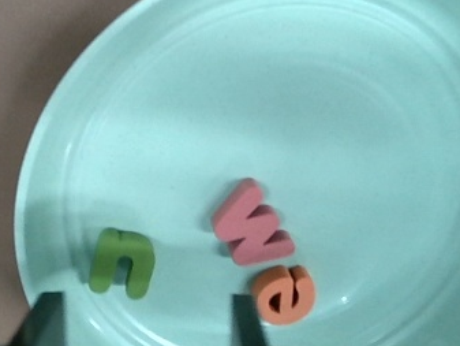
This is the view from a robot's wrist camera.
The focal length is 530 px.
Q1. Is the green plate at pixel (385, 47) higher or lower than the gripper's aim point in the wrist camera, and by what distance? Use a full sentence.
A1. The vertical component of the green plate at pixel (385, 47)'s offset from the gripper axis, in the wrist image, is 8.6 cm up.

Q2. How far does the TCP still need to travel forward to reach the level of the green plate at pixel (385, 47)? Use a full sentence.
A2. The axial distance from the jaws to the green plate at pixel (385, 47) is 3.4 cm.

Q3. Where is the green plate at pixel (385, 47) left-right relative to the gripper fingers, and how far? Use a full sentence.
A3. Seen from the wrist camera, the green plate at pixel (385, 47) is offset from the fingertips by 8.3 cm to the right.

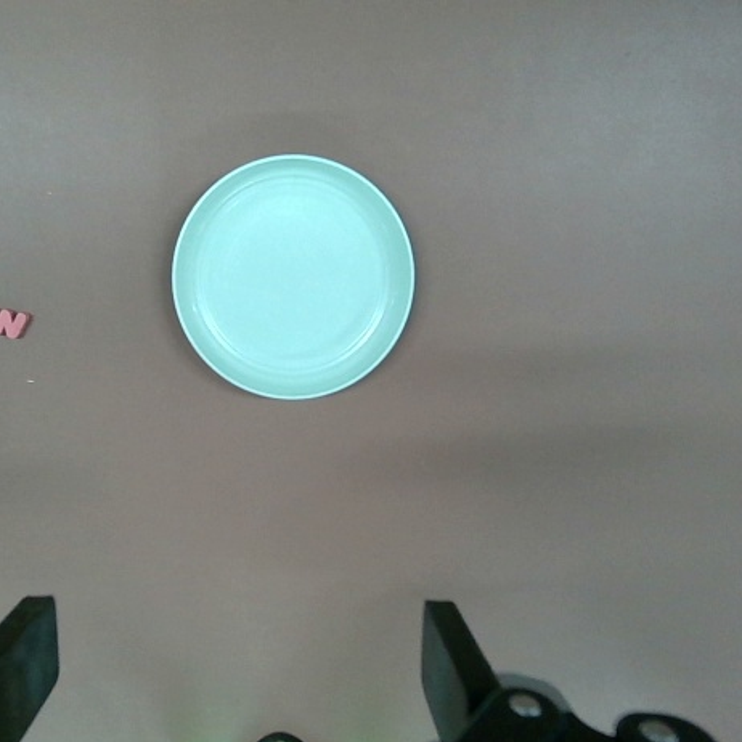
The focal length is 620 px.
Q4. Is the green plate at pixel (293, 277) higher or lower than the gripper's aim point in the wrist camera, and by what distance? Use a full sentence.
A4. The vertical component of the green plate's offset from the gripper axis, in the wrist image, is 11.1 cm up.

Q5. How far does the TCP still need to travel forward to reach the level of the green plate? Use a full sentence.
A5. The axial distance from the jaws to the green plate is 37.9 cm.

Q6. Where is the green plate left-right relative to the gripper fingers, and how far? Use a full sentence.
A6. Seen from the wrist camera, the green plate is offset from the fingertips by 2.0 cm to the right.

